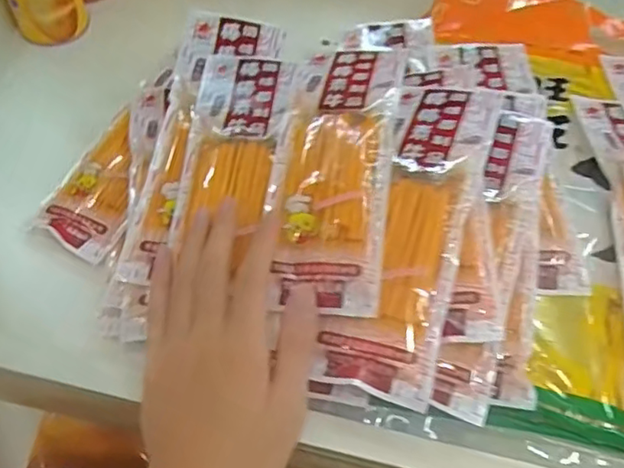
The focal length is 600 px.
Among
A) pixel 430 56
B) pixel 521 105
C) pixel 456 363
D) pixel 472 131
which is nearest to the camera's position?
pixel 456 363

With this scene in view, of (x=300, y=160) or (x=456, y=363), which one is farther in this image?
(x=300, y=160)

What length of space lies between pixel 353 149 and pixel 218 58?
0.152 metres

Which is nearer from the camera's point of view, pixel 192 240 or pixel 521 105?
pixel 192 240

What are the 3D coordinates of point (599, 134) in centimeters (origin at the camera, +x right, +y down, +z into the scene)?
(22.3, -7.7, 46.2)

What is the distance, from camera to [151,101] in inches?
19.73

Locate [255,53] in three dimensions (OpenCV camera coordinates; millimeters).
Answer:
(-45, -145, 480)

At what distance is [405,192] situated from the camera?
0.380 m

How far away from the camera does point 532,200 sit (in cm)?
39.9

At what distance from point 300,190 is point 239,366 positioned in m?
0.127

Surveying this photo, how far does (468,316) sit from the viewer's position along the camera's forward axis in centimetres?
35.0

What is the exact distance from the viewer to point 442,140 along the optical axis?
1.307 feet

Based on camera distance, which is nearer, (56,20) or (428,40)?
(428,40)

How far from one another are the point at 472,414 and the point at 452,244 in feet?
0.323

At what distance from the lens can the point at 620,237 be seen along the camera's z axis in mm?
404

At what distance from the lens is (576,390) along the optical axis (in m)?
0.361

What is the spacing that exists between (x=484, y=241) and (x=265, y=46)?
24.1 centimetres

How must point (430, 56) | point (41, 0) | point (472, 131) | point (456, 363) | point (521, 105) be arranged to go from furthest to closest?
1. point (41, 0)
2. point (430, 56)
3. point (521, 105)
4. point (472, 131)
5. point (456, 363)

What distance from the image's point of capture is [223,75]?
18.24 inches

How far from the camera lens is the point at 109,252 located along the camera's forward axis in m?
0.445

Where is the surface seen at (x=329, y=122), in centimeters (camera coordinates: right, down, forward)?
(1.2, -7.7, 41.6)

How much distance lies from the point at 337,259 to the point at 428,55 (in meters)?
0.233

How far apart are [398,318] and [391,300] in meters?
0.012
